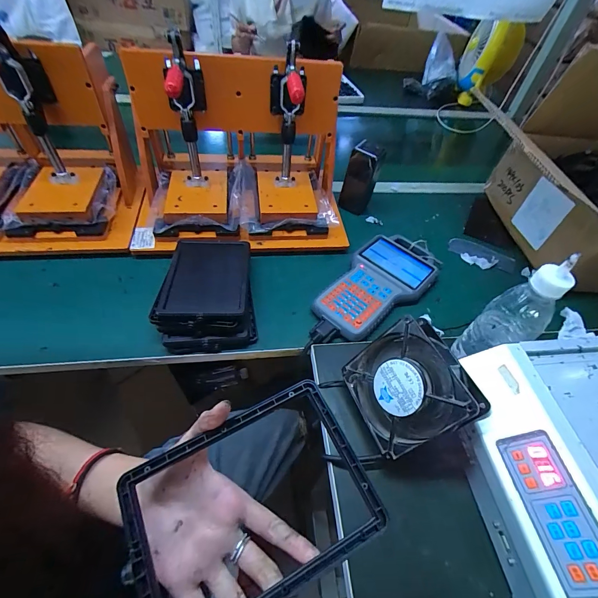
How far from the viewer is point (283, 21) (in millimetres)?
1263

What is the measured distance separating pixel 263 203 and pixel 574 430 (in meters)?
0.516

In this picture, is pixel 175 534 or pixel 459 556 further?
pixel 459 556

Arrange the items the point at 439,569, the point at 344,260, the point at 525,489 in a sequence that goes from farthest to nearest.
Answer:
the point at 344,260
the point at 439,569
the point at 525,489

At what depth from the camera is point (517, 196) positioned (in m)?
0.668

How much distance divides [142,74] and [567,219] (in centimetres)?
72.7

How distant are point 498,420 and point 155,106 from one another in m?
0.633

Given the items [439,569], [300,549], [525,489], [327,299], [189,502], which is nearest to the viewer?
[300,549]

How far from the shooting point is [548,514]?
266 mm

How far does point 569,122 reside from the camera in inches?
25.08

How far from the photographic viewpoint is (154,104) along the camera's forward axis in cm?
51.3

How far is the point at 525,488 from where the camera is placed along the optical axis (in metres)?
0.282

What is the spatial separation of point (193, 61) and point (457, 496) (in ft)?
2.238

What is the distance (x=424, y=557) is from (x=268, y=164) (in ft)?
2.199

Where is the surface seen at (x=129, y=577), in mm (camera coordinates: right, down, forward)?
(-108, 177, 205)

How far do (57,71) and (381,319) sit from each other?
0.607 meters

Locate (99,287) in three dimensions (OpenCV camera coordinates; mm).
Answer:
(-320, -18, 517)

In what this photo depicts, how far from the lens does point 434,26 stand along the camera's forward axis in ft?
4.485

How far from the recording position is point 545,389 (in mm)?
315

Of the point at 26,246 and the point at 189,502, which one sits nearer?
the point at 189,502

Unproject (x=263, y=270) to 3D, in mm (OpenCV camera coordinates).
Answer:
(-64, -51, 572)

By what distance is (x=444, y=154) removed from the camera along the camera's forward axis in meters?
1.196

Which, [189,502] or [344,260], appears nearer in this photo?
[189,502]
